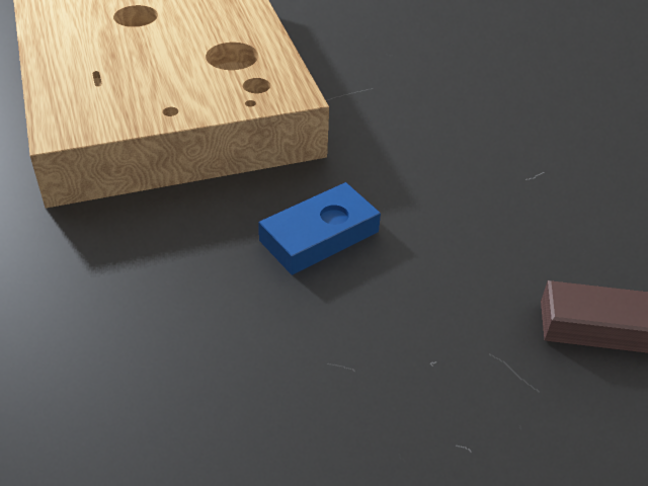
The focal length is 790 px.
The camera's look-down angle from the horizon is 44°.
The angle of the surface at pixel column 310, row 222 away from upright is 90°.
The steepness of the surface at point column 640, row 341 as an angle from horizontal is 90°.
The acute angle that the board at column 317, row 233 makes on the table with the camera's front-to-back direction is 52°.
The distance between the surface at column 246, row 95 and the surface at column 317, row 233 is 5 inches.
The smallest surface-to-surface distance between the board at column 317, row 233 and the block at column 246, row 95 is 2 inches.
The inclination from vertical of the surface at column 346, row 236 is 1°.
